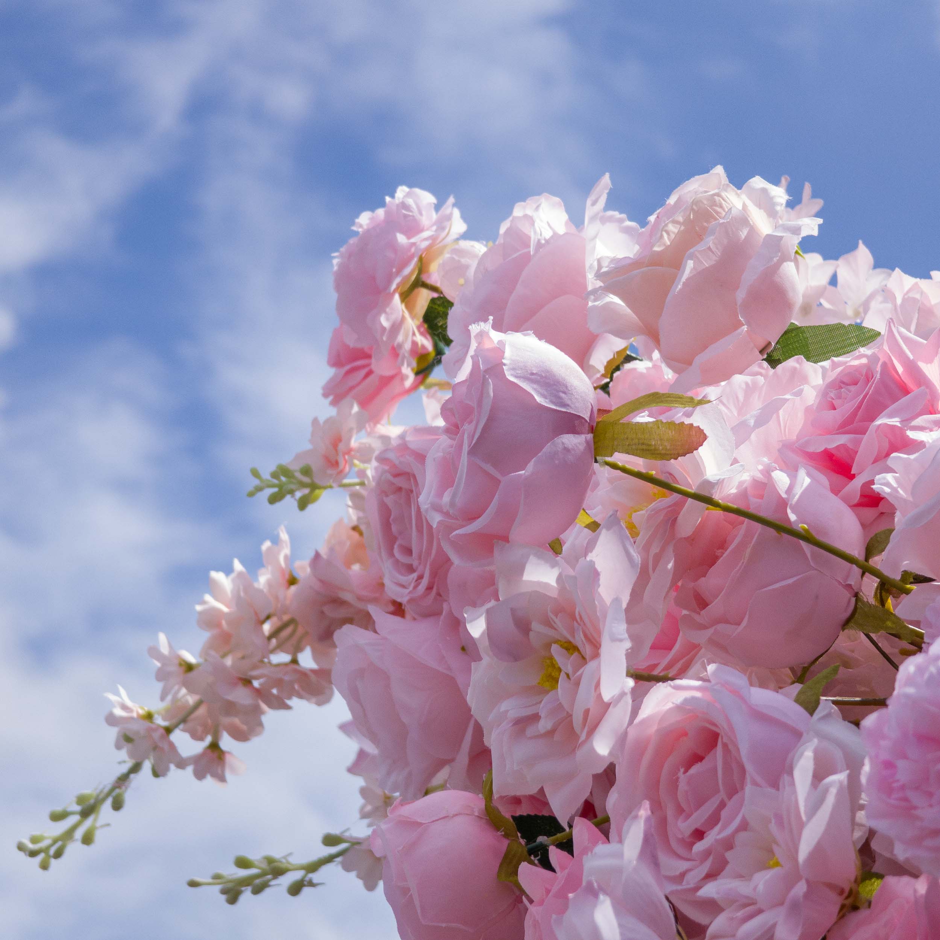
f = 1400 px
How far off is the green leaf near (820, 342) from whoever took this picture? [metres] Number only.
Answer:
0.552
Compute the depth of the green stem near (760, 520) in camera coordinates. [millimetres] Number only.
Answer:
405
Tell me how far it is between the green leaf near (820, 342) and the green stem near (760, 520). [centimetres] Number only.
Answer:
16.9
